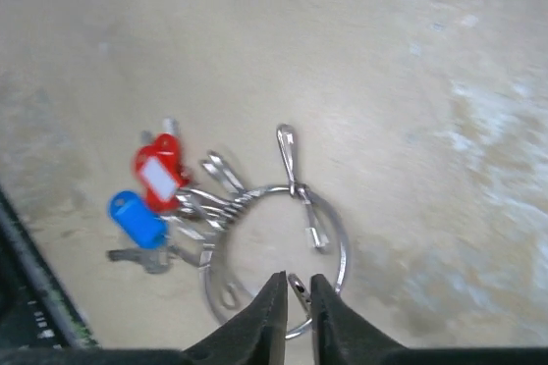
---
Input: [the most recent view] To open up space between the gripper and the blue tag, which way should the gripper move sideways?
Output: right
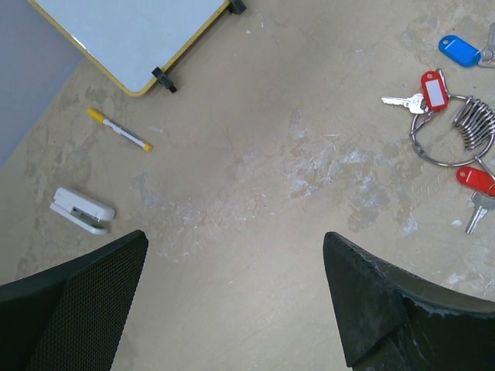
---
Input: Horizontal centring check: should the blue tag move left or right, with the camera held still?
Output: left
